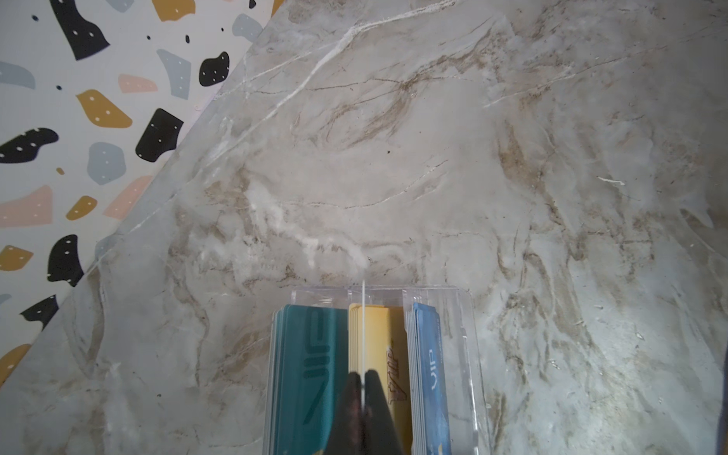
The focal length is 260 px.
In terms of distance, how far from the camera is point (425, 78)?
0.273m

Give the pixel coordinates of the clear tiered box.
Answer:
[457,318]

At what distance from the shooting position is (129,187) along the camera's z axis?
284 millimetres

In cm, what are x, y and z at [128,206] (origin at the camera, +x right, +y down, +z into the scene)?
(-26.1, -2.1, 28.9)

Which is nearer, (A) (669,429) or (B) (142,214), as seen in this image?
(A) (669,429)

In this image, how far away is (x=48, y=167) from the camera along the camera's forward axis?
227 mm

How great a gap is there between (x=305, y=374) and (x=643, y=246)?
0.822 feet

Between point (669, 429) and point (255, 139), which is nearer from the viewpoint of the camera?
point (669, 429)

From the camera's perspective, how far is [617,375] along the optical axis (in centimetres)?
17.1

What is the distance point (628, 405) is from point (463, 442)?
4.24 inches

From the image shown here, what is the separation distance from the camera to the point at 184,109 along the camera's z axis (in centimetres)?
30.9

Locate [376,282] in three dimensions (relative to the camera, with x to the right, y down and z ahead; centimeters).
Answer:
(1.0, 4.3, 21.3)

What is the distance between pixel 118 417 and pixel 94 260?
0.143 meters

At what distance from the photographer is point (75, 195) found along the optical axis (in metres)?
0.248

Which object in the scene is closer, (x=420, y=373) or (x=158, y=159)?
(x=420, y=373)

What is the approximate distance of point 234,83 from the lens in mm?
308

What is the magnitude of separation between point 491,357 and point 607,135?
200 mm

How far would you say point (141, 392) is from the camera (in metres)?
0.209

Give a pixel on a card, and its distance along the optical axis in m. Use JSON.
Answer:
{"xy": [362, 318], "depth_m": 0.149}
